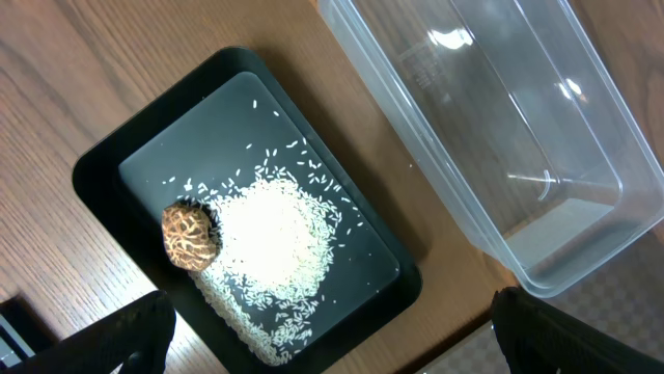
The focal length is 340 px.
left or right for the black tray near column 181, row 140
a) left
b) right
a) left
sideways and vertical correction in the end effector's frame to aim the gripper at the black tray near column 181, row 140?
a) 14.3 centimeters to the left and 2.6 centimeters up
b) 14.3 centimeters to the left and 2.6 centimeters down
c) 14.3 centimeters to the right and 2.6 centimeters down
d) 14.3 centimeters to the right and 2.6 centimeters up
b) 14.3 centimeters to the left and 2.6 centimeters down
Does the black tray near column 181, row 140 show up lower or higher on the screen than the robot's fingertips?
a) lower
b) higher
b) higher
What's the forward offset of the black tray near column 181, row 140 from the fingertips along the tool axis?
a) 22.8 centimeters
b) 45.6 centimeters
a) 22.8 centimeters
